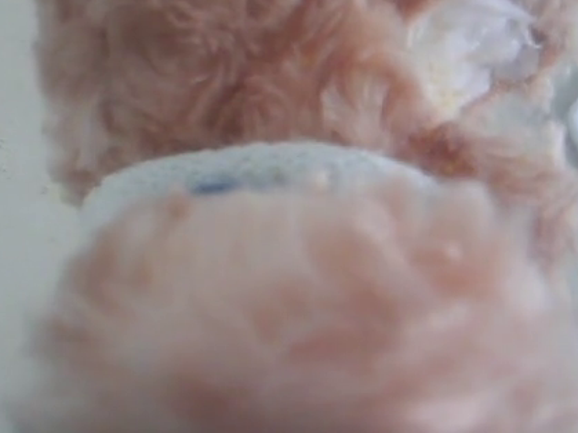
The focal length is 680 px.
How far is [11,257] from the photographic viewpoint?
299mm

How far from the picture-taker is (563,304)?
14.99 inches

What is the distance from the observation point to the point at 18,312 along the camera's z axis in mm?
288

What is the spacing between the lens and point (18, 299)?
291mm

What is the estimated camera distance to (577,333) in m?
0.37

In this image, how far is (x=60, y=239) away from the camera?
1.019 feet
